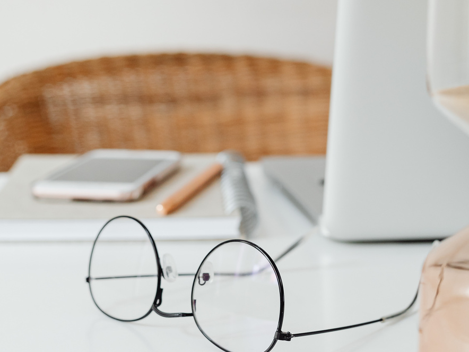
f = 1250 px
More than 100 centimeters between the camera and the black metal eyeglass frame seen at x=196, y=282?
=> No
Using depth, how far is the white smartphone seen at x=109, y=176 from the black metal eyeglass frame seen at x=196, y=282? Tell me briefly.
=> About 24.1 centimeters.
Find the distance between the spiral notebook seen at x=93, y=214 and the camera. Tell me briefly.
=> About 72.9 centimeters.
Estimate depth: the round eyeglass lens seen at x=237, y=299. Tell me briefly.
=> Looks like 56.5 centimeters.
